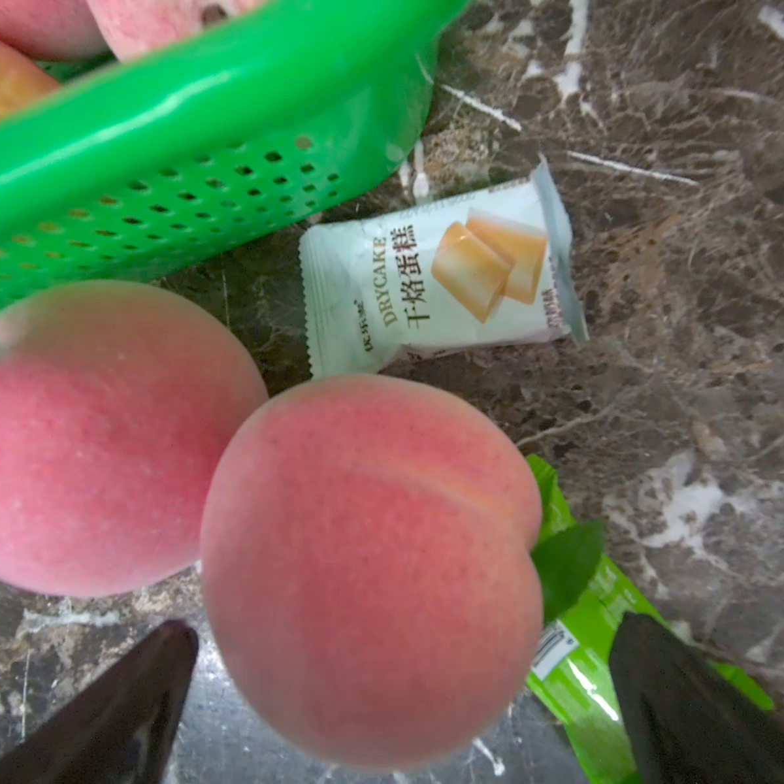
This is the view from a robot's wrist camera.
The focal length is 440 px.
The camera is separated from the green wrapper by 121 mm.
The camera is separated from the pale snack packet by 132 mm.
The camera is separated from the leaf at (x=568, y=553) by 101 mm.
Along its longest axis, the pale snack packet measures 84 mm.
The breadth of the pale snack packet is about 43 mm.
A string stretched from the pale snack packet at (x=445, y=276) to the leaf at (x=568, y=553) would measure 78 mm.
